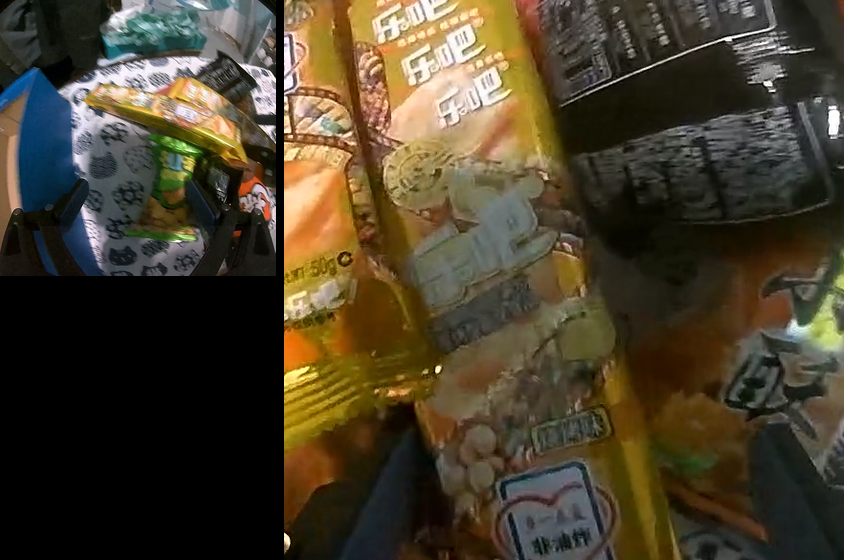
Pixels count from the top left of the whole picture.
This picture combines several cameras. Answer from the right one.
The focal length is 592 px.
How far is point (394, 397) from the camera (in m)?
0.106
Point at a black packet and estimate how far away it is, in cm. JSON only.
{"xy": [703, 96], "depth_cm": 11.0}
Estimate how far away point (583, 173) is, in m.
0.142
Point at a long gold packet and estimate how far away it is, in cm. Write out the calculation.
Pixel: (550, 393)
Edges: (421, 422), (624, 364)
Size in pixels = √((624 - 421)² + (422 - 364)²) = 211 px
Physical size ≈ 4.0 cm
Depth = focal length × physical size / size in pixels = 592 × 4.0 / 211 = 11.2 cm
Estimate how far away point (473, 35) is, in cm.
12.6
